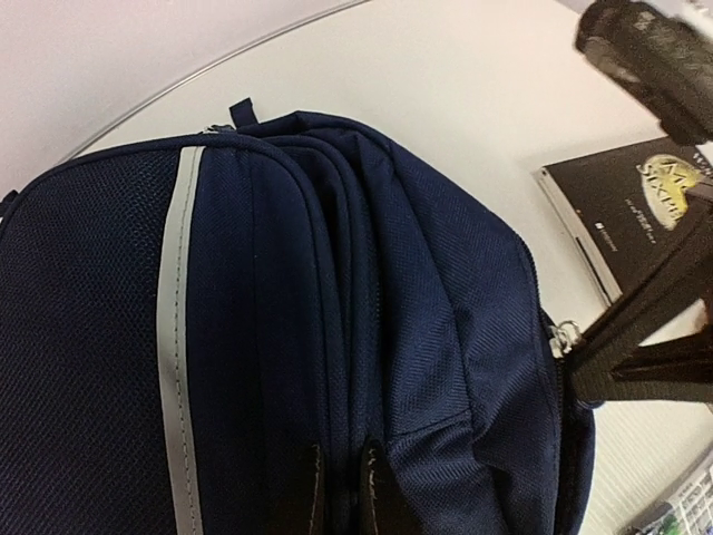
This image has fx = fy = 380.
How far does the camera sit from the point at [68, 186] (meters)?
Around 0.137 m
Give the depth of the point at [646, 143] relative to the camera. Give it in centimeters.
Around 27.8 cm
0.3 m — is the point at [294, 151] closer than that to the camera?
Yes
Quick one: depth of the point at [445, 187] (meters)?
Around 0.124 m
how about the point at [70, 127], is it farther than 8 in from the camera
Yes
